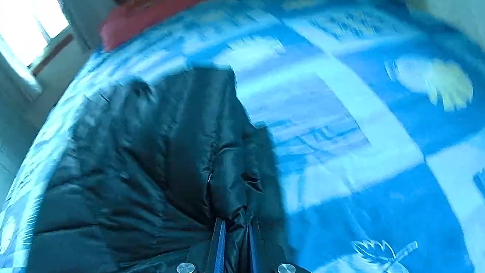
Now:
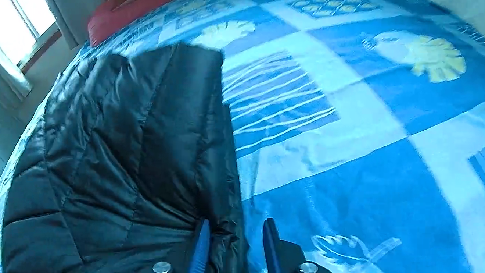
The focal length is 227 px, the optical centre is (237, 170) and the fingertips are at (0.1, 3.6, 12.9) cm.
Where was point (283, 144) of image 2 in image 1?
[325, 166]
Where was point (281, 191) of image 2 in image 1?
[326, 205]
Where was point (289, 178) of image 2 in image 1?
[331, 194]
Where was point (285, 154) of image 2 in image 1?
[328, 174]
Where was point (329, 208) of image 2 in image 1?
[365, 219]
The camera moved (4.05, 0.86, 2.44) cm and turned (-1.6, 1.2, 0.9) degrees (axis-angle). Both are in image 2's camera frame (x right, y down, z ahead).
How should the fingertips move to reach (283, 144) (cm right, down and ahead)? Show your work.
Match in image 1: (325, 166)
Lens distortion: too large to triangulate
Estimated depth ≈ 18.0 cm
Right of the camera = (x - centre x) · depth / focal length = (283 - 237) · 18.0 / 227 = 3.6 cm
Down from the camera = (y - centre y) · depth / focal length = (144 - 170) · 18.0 / 227 = -2.1 cm
Offset = (right, down, depth) - fingertips = (3.6, -2.1, 18.0) - (0.1, 3.6, 12.9) = (3.5, -5.7, 5.1) cm
Between the fingers? no
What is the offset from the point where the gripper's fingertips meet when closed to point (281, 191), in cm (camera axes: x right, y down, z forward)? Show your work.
Match in image 1: (326, 205)
Lens distortion: too large to triangulate
Estimated depth ≈ 16.0 cm
Right of the camera = (x - centre x) · depth / focal length = (281 - 237) · 16.0 / 227 = 3.1 cm
Down from the camera = (y - centre y) · depth / focal length = (191 - 170) · 16.0 / 227 = 1.5 cm
Offset = (right, down, depth) - fingertips = (3.1, 1.5, 16.0) - (0.1, 3.6, 12.9) = (3.0, -2.1, 3.1) cm
Between the fingers? no
